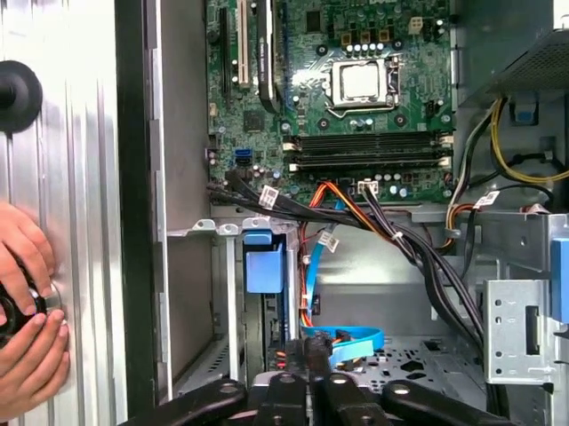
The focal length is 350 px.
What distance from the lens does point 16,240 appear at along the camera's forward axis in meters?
0.375

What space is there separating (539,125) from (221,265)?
0.350 meters

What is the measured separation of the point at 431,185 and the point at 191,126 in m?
0.238

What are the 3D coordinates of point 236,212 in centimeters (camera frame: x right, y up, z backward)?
(-5.1, 0.5, -37.7)

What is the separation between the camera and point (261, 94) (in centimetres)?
29.5

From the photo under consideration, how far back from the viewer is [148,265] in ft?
0.699

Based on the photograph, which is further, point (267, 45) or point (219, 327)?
point (219, 327)

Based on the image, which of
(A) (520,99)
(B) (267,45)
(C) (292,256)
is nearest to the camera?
(C) (292,256)

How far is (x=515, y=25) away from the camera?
0.780 ft

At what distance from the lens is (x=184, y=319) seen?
299 mm

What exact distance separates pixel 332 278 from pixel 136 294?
0.213m

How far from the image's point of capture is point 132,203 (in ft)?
0.700

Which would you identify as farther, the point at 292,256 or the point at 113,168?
the point at 113,168

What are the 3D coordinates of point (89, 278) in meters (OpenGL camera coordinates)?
(-0.229, -0.072, -0.409)

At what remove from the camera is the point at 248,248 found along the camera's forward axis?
0.227 metres

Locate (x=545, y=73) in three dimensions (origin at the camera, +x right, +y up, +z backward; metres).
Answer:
(0.198, 0.109, -0.264)

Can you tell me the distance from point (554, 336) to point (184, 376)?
0.250 m

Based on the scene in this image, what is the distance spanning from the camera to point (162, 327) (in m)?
0.220

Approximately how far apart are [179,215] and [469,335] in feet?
0.777

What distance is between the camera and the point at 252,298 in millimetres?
228

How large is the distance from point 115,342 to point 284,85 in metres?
0.346

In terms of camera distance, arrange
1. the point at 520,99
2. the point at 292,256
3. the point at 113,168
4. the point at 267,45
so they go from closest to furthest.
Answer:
the point at 292,256 → the point at 267,45 → the point at 520,99 → the point at 113,168

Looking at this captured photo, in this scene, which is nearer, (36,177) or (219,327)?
(219,327)
